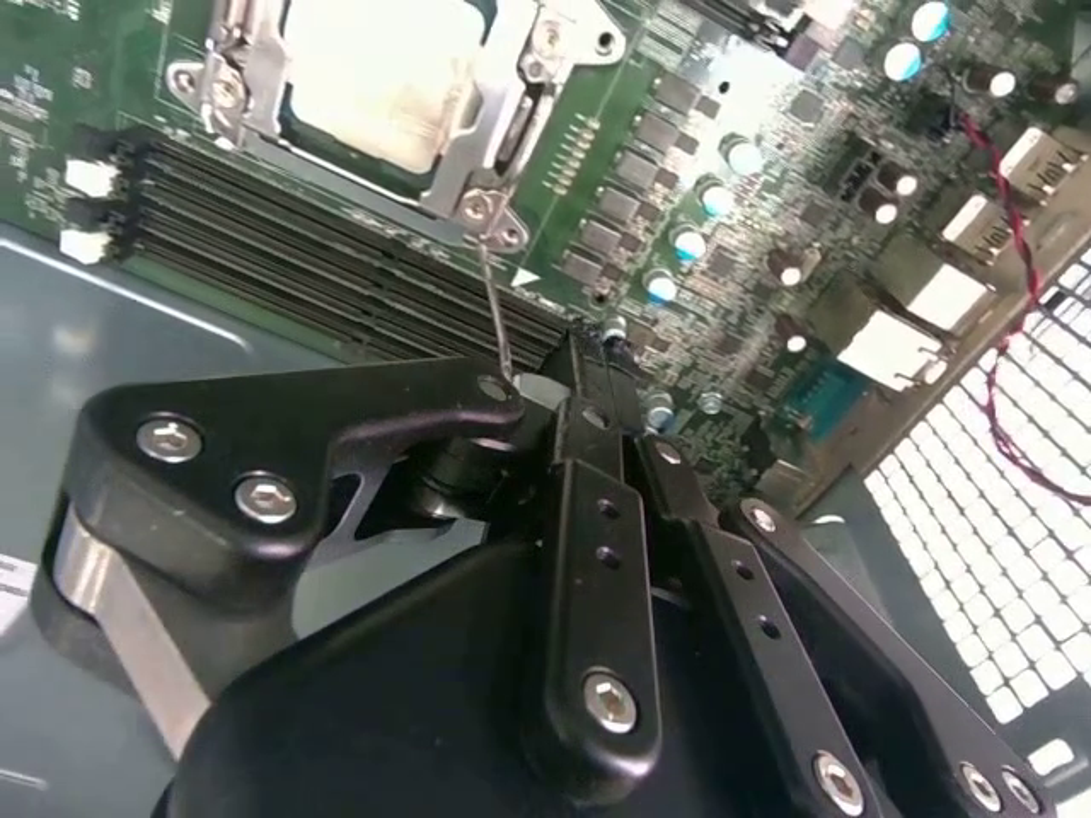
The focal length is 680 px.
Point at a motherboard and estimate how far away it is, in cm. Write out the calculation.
Location: (740, 186)
Opposite edges: (62, 248), (1004, 248)
Span in pixels = 1004 - 62 = 942 px
Actual span ≈ 25.2 cm
Distance from the camera = focal length × actual span / span in pixels = 680 × 25.2 / 942 = 18.2 cm
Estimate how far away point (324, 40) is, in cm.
16.2
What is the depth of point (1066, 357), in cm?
14.9
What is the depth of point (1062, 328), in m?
0.152
